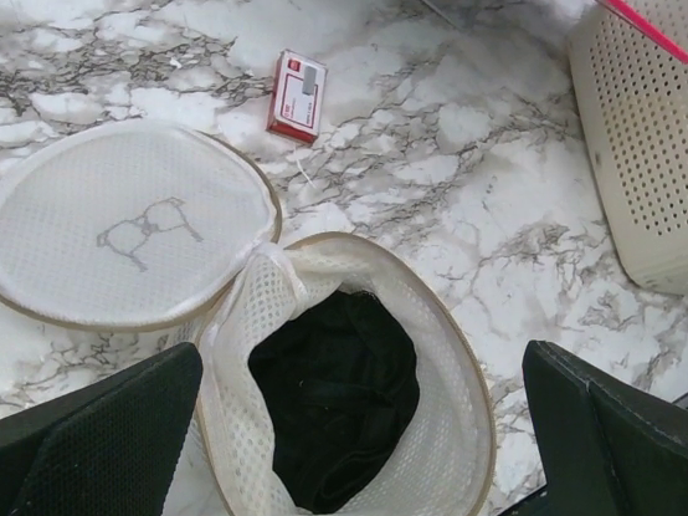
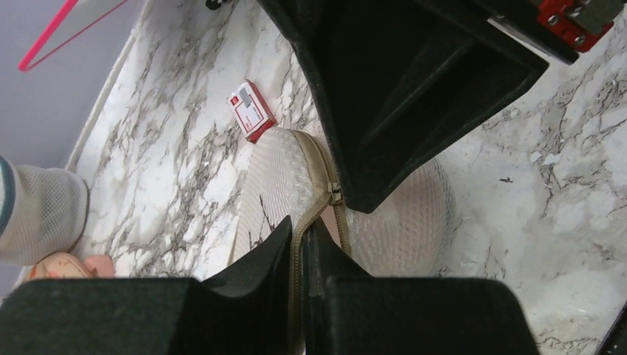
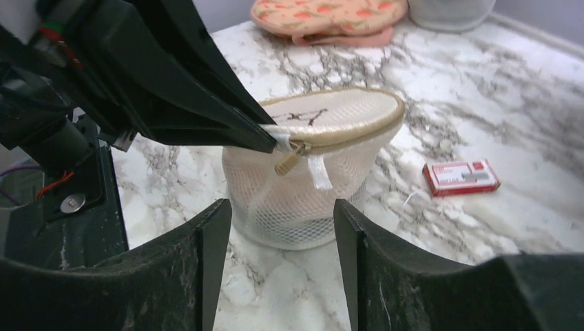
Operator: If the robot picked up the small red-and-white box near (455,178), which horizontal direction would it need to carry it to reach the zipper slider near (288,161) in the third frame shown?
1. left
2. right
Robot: 1. left
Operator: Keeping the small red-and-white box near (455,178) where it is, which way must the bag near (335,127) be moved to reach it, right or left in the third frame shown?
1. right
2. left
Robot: 1. right
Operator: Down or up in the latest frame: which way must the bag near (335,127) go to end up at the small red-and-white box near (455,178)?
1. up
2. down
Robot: 2. down
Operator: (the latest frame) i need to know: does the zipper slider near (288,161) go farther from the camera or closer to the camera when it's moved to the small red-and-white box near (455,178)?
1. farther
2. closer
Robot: 1. farther
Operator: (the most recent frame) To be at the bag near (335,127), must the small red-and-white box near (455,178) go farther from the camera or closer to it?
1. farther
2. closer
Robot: 2. closer
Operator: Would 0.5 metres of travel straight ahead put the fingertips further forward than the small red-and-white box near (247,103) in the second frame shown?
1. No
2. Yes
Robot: 2. Yes
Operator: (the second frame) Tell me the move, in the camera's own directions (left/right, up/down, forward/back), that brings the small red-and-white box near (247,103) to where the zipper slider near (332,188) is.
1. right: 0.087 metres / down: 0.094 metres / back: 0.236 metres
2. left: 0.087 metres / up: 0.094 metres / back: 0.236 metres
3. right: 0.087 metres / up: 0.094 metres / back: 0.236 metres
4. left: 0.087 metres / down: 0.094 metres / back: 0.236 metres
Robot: 1. right: 0.087 metres / down: 0.094 metres / back: 0.236 metres
